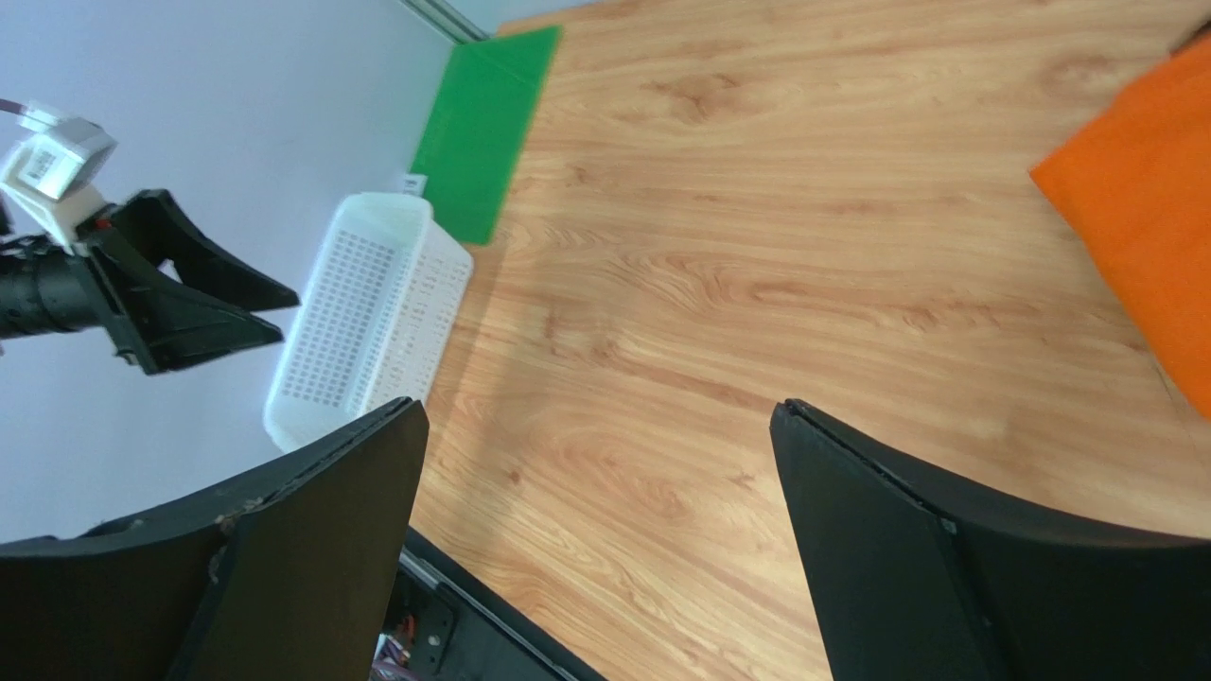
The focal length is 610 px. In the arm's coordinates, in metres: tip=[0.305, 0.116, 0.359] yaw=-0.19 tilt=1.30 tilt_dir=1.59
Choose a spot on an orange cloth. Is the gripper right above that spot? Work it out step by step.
Orange cloth: pixel (1124, 178)
Where the gripper would land: (912, 504)
Error right in the image ≈ 0.147 m
Error up in the image ≈ 0.158 m
Image right, in the arm's axes = (cos(yaw), sin(yaw)) = (cos(-0.19), sin(-0.19)) = (0.982, -0.189)
Image up, in the arm's axes = (-sin(yaw), cos(yaw)) = (0.189, 0.982)
Move = error right · image right + error up · image up = 0.147 · (0.982, -0.189) + 0.158 · (0.189, 0.982) = (0.174, 0.127) m
Target = tip + move = (0.305, 0.116) + (0.174, 0.127) = (0.479, 0.243) m
Distance to move = √(0.174² + 0.127²) = 0.215 m
Lined up (within 0.02 m)? 0.215 ≥ 0.02, so no
